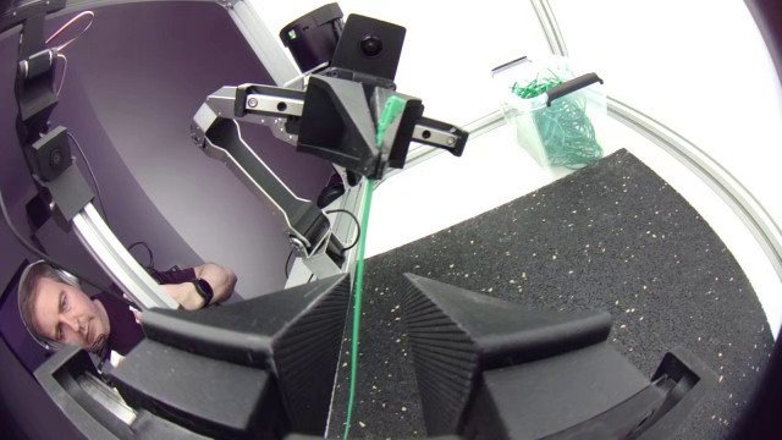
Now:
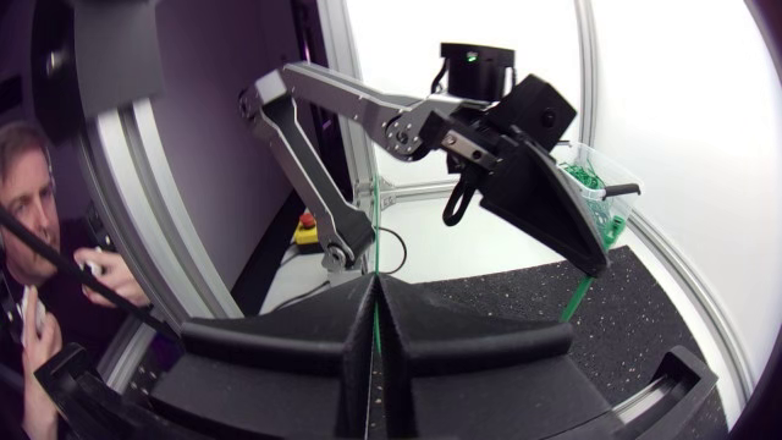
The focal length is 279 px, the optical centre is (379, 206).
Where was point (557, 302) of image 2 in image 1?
[529, 237]
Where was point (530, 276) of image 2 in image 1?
[501, 215]
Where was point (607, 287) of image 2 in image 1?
[596, 205]
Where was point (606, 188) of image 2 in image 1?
[550, 91]
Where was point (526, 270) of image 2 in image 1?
[496, 210]
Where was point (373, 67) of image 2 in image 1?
hidden
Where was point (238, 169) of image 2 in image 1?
hidden
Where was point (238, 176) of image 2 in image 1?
hidden
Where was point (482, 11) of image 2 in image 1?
out of view
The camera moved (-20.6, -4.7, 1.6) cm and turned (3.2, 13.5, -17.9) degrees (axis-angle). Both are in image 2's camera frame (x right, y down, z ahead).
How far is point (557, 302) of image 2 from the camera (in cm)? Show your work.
Same point in image 1: (529, 237)
Lens distortion: too large to triangulate
Estimated depth ≈ 39.2 cm
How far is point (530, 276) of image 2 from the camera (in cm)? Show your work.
Same point in image 1: (501, 215)
Lens distortion: too large to triangulate
Estimated depth ≈ 46.0 cm
